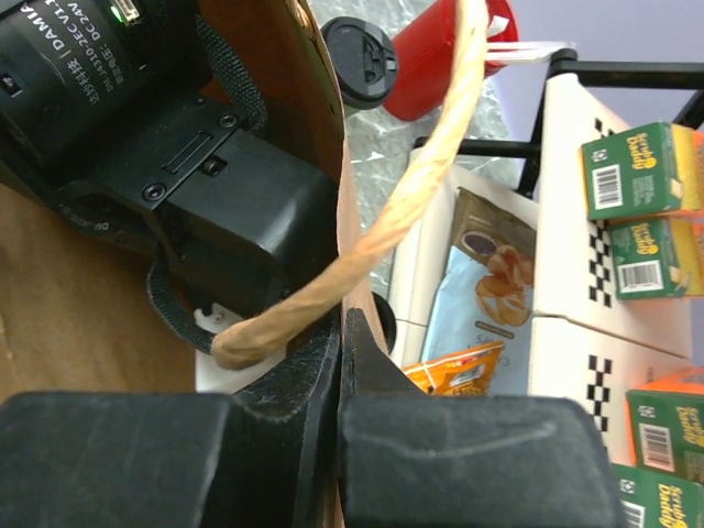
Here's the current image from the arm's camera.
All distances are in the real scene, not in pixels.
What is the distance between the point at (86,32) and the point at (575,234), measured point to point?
They're about 37.4 cm apart.
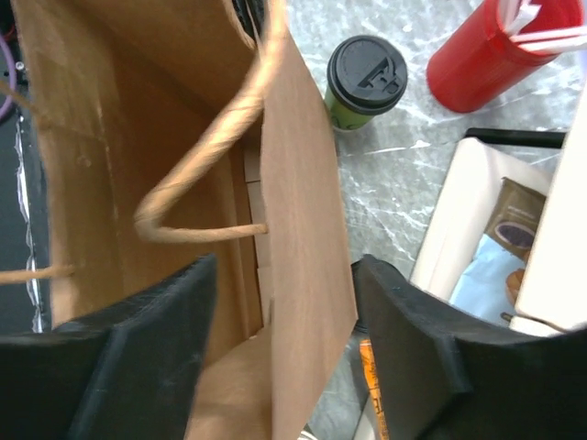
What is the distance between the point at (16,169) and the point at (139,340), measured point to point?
They're about 48.2 cm apart.
